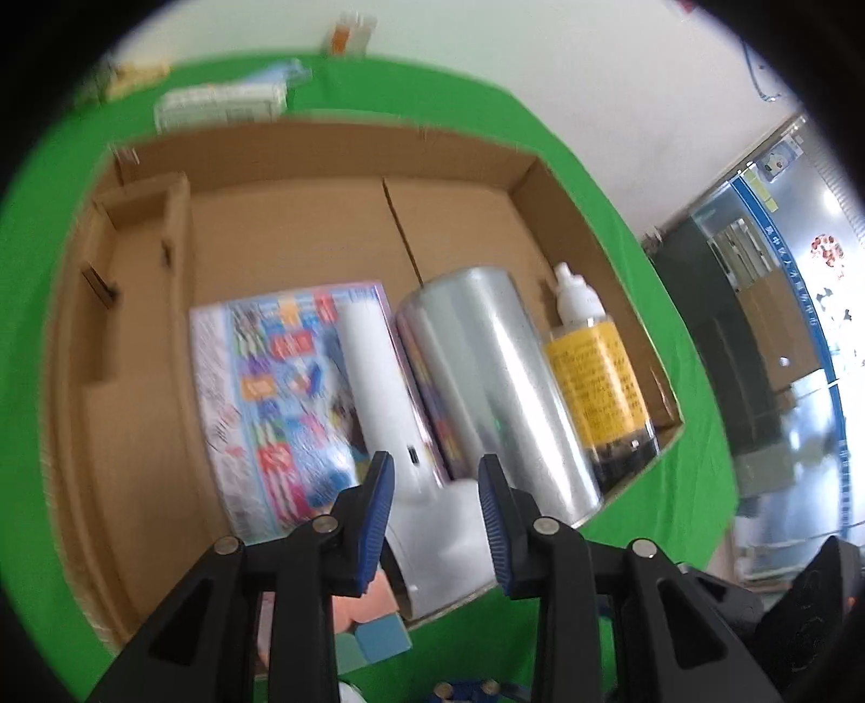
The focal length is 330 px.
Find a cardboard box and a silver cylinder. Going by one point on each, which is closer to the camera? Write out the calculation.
Cardboard box: at (211, 216), depth ≈ 21.4 cm
Silver cylinder: at (491, 393), depth ≈ 17.2 cm
Comparison: 17.2 < 21.4
Answer: silver cylinder
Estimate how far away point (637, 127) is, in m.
0.87
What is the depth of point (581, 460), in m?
0.17
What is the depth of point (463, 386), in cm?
17.7
